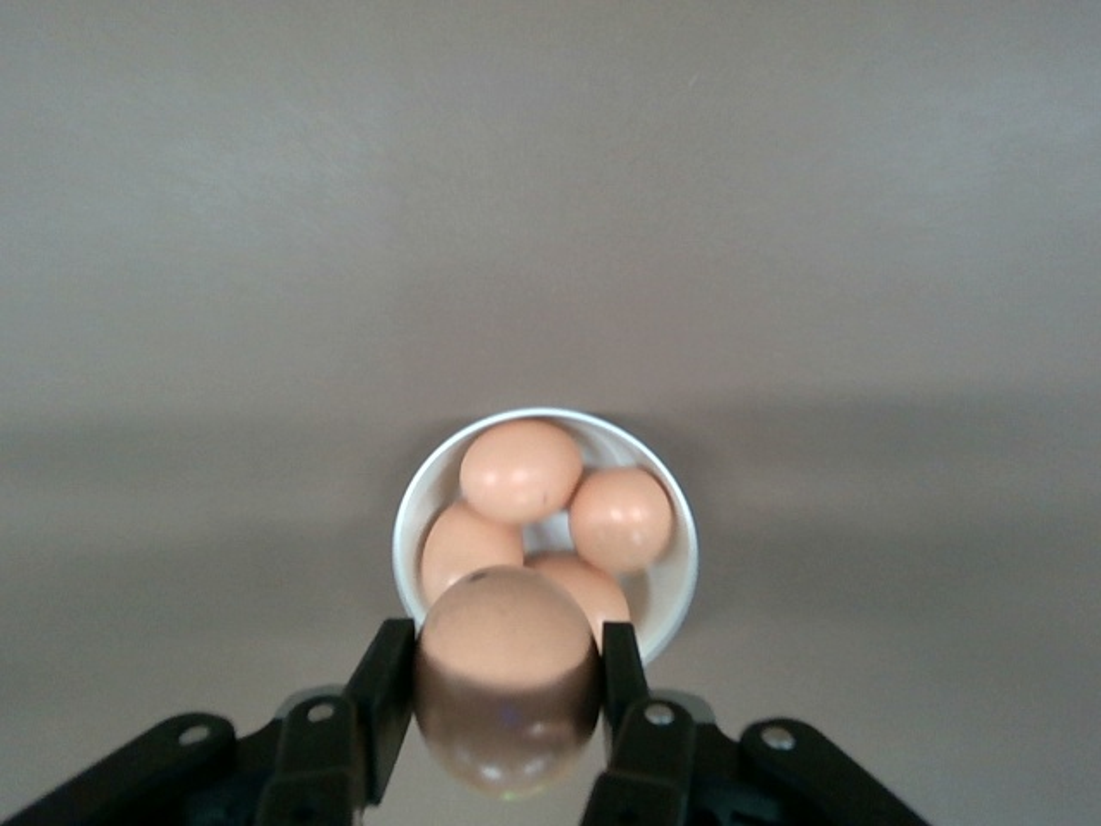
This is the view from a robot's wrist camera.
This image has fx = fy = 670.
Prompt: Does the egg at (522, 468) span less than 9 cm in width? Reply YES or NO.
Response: YES

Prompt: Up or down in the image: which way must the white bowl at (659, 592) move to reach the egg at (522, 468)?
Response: Up

